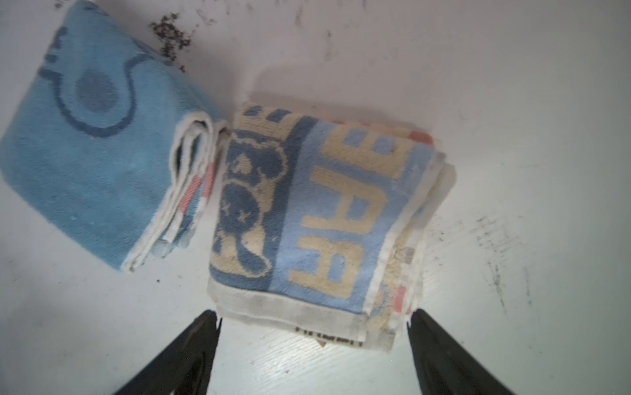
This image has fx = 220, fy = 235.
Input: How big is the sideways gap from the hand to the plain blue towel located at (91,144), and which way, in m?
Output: 0.151 m left
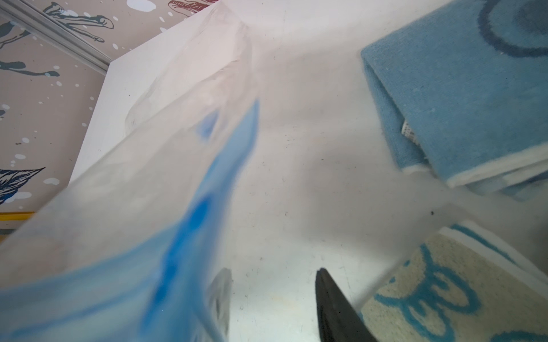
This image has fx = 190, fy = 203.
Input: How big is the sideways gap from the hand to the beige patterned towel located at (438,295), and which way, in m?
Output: 0.098 m right
